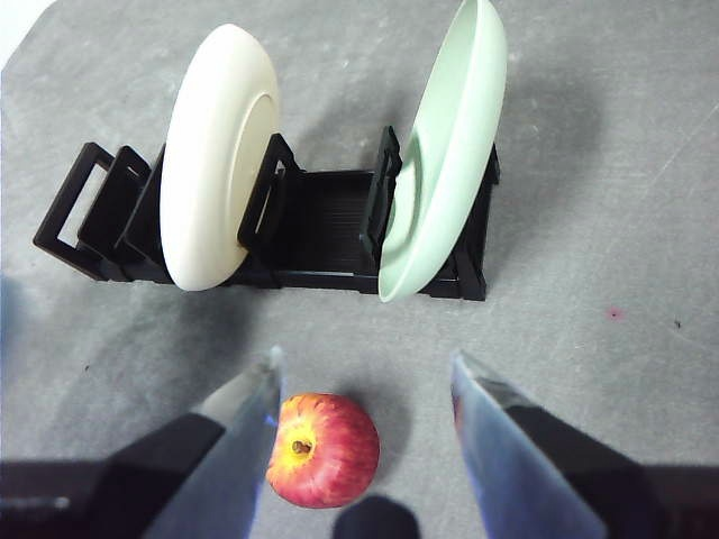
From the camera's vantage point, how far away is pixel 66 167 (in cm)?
64.1

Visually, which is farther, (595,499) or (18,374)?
(18,374)

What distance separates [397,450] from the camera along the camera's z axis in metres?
0.348

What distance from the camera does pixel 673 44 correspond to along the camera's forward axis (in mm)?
423

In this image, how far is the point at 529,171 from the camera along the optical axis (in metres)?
0.414

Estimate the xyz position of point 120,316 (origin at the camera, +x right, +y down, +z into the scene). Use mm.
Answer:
(-238, 46, 490)

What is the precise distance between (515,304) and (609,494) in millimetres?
312

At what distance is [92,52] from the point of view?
2.488 feet

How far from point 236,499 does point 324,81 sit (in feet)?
1.712

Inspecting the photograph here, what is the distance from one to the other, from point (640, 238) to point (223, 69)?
301mm

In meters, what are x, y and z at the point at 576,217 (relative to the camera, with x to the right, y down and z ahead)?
(0.156, -0.038, 0.381)

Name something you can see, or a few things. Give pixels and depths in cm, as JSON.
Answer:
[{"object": "apple", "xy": [324, 450], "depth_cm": 30.3}]

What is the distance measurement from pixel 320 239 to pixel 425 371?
0.507 feet

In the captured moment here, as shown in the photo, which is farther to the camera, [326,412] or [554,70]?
[554,70]

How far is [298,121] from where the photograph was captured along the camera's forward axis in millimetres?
538

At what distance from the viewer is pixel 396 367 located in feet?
1.232

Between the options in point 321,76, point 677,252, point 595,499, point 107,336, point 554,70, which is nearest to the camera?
point 595,499

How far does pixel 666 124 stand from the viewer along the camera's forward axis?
1.285ft
